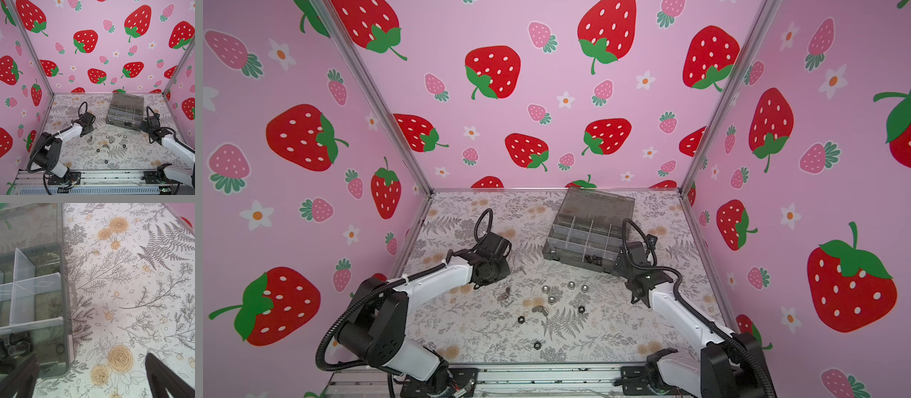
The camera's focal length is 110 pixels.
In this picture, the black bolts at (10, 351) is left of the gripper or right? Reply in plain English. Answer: Relative to the end effector, the black bolts at (10, 351) falls on the left.
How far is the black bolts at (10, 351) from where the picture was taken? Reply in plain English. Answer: Seen from the camera, the black bolts at (10, 351) lies at a depth of 16.1 centimetres.
